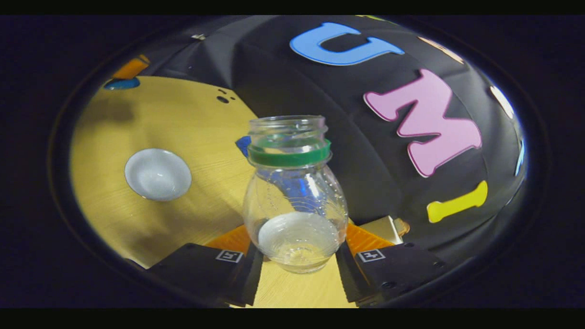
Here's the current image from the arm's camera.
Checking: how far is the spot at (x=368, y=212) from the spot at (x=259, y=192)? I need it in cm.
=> 49.8 cm
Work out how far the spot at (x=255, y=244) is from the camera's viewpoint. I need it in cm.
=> 8.4 cm
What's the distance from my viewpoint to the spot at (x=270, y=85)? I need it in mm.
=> 432 mm
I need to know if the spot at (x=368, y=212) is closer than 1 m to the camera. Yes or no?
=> yes
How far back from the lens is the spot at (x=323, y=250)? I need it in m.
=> 0.077 m
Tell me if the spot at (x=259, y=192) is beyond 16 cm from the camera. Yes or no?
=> no
